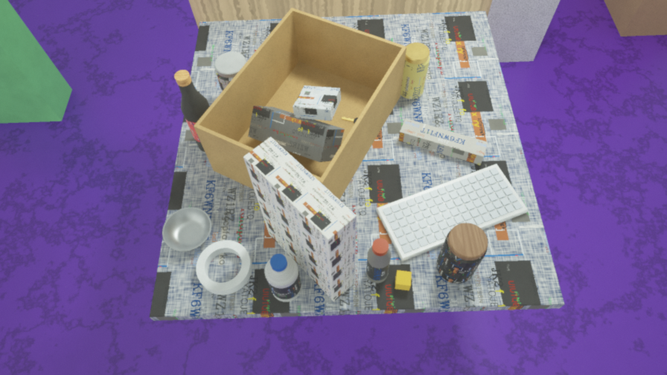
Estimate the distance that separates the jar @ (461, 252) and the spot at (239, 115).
Around 0.591m.
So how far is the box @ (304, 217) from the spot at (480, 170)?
Around 0.534m.
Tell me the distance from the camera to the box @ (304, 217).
Around 0.737m.
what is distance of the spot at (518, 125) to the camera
Around 2.245m.
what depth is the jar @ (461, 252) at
Around 0.874m.
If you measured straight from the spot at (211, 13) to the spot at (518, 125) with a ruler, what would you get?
Around 1.497m.
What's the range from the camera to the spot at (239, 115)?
Around 1.130m.
